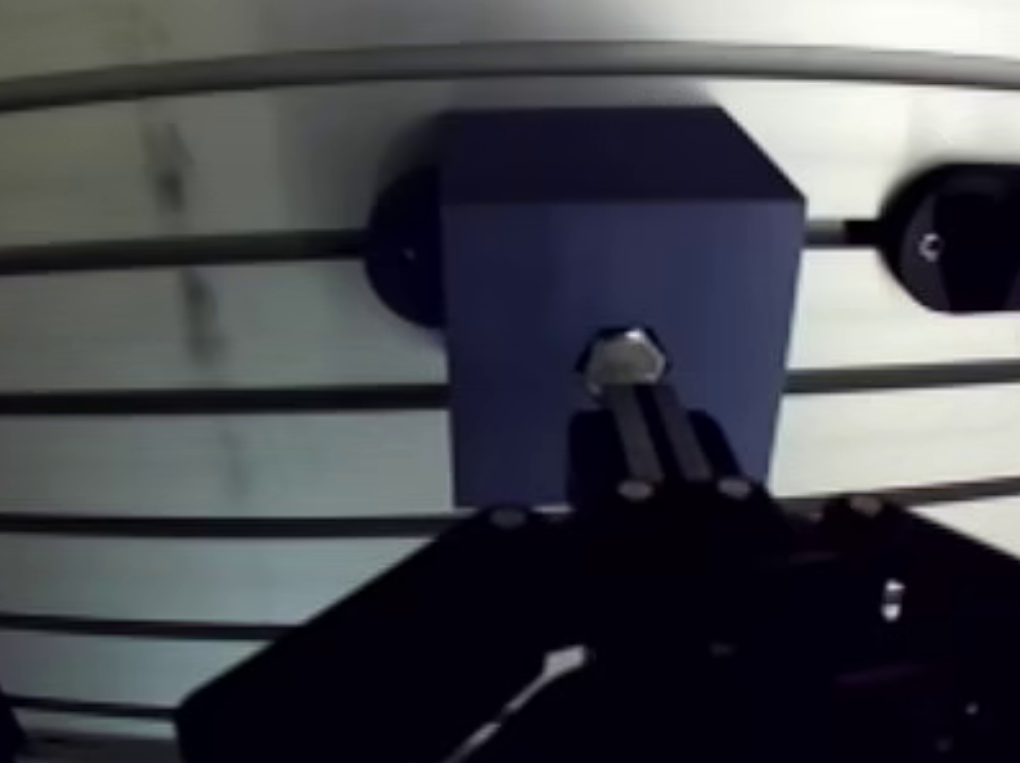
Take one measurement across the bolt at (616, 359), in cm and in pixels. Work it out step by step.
Real span ≈ 1.8 cm
Edge pixels: (579, 367), (662, 351)
Apparent span = √((662 − 579)² + (367 − 351)²) = 85 px
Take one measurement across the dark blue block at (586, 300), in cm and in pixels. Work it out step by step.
Real span ≈ 7.3 cm
Edge pixels: (447, 313), (795, 283)
Apparent span = √((795 − 447)² + (313 − 283)²) = 349 px
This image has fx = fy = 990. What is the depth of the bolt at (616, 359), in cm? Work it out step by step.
Distance = focal length × real span / apparent span = 990 × 1.8 / 85 = 21.0 cm
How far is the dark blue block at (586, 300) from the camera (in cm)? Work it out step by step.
Distance = focal length × real span / apparent span = 990 × 7.3 / 349 = 20.7 cm
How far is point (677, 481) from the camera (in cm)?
14.2
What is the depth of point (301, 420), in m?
0.298
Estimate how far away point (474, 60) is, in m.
0.251
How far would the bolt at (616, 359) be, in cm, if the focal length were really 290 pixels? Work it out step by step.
Distance = focal length × real span / apparent span = 290 × 1.8 / 85 = 6.1 cm
